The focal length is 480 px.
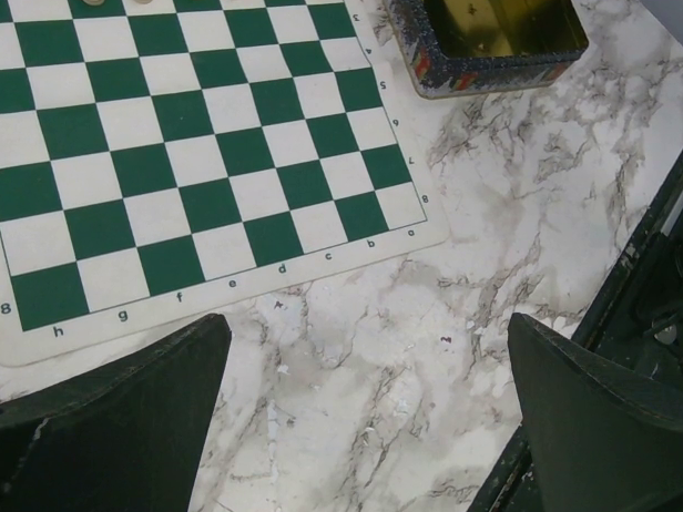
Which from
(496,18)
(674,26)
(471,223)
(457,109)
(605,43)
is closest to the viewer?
(471,223)

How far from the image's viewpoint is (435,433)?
36.2 centimetres

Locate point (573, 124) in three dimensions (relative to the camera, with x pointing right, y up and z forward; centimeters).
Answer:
(24.5, 13.9, 48.4)

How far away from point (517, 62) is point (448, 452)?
0.341m

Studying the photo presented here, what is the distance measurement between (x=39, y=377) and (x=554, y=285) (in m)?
0.401

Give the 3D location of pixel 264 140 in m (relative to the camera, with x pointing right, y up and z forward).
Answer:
(-0.060, 0.092, 0.393)

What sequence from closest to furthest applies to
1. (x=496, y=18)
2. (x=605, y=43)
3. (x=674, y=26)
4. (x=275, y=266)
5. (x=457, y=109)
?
(x=275, y=266) < (x=457, y=109) < (x=496, y=18) < (x=605, y=43) < (x=674, y=26)

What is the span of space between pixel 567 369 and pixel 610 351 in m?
0.386

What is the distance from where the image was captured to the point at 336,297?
0.373 m

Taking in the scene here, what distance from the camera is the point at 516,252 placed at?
42.4cm

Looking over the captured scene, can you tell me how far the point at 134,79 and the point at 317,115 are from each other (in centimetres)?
14.0

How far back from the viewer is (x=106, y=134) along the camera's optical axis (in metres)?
0.365

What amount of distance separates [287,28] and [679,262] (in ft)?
1.428

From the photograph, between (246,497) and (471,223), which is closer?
(246,497)

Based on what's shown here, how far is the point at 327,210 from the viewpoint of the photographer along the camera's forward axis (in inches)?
15.34

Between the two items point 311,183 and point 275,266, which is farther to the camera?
point 311,183

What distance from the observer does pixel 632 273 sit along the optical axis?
451 millimetres

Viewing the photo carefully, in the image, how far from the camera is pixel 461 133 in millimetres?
445

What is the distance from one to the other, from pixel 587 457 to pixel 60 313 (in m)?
0.330

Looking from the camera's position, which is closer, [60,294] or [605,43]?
[60,294]

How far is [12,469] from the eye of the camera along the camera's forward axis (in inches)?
2.65

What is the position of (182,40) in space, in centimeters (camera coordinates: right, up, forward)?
(-12.6, 17.2, 39.9)

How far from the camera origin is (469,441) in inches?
14.44
